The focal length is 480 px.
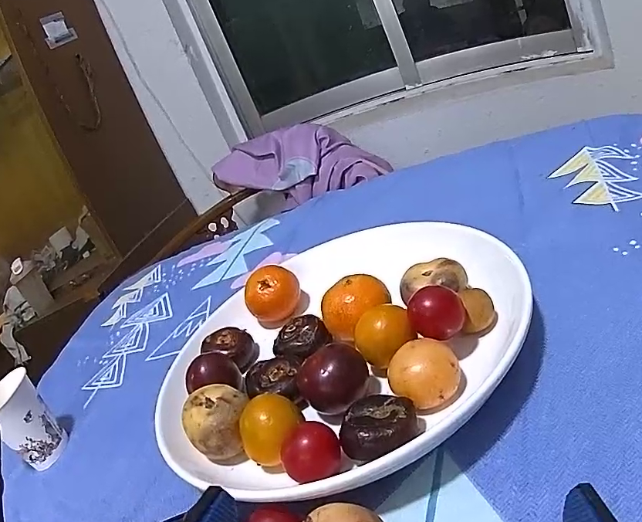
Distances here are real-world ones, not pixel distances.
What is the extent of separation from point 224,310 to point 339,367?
0.171 meters

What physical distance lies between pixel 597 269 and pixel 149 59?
148.3 cm

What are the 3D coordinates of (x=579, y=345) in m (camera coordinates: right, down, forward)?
(0.146, 0.044, 0.238)

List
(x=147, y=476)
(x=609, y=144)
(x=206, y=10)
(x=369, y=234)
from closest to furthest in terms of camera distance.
(x=147, y=476), (x=369, y=234), (x=609, y=144), (x=206, y=10)

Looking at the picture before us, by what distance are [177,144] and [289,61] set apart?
446mm

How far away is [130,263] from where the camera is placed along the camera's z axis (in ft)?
4.093

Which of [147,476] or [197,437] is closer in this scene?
[197,437]

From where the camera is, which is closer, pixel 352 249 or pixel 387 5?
pixel 352 249

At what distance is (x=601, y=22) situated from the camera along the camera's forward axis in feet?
3.445

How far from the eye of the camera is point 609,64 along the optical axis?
1.089 meters

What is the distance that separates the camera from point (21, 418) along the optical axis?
1.192 ft

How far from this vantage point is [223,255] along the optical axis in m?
0.609

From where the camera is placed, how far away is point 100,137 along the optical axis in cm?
125.8

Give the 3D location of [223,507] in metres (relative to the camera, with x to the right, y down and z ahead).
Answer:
(-0.026, 0.058, 0.103)

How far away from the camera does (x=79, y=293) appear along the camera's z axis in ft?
3.931

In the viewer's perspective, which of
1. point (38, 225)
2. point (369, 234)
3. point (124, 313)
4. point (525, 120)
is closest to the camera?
point (369, 234)

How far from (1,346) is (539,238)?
1604mm

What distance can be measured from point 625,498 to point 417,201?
38.0 cm

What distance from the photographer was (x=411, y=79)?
1370 mm

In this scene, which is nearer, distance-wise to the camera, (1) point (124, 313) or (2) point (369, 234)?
(2) point (369, 234)

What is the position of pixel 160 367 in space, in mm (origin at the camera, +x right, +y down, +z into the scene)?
(-157, 96, 435)

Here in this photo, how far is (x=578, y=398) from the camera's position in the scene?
0.208 m

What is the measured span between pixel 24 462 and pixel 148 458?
0.223 m
